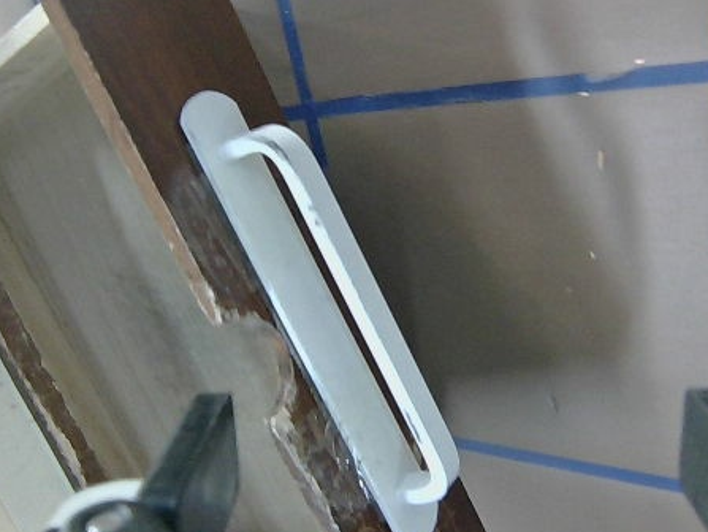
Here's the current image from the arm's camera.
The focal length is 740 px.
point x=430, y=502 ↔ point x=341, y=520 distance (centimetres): 4.6
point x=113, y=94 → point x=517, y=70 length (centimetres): 19.7
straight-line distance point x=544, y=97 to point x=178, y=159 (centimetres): 18.5
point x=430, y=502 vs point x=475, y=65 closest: point x=430, y=502
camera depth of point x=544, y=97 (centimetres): 35.8
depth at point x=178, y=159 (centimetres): 27.0
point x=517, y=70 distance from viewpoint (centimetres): 36.0
